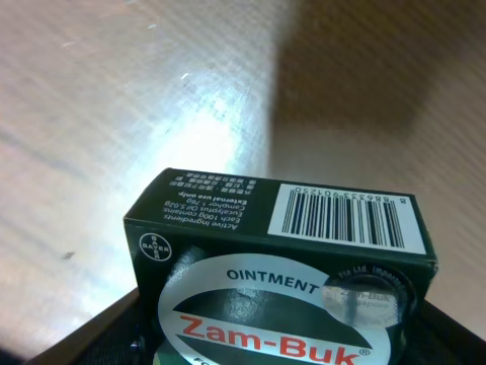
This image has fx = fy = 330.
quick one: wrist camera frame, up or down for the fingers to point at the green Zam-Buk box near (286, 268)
up
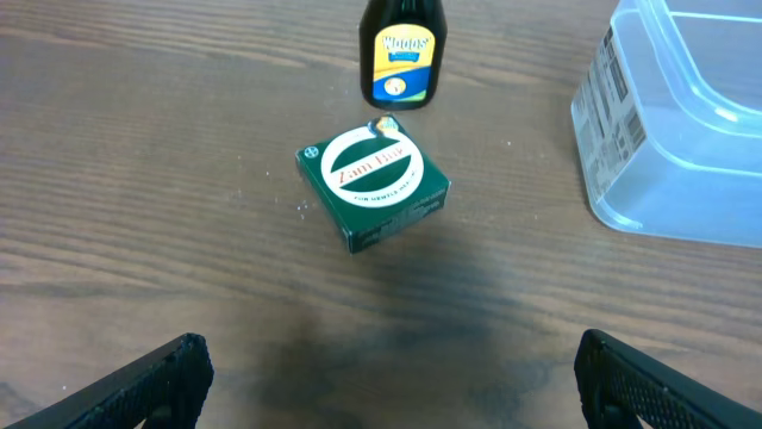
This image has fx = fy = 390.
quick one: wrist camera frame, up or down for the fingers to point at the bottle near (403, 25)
up
